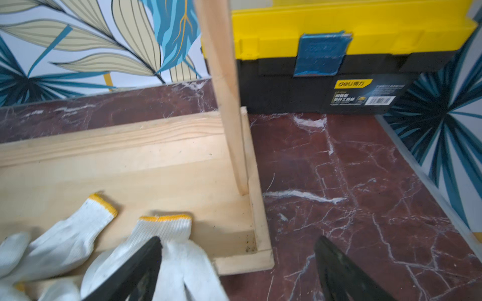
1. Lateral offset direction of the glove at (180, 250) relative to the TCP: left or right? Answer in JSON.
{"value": "left"}
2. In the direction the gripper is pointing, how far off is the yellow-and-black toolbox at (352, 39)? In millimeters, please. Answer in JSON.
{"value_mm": 203}
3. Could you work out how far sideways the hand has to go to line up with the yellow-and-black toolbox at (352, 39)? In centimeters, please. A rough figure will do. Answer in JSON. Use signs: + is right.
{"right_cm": 15}
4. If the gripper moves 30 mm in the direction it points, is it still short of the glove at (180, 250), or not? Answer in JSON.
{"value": true}
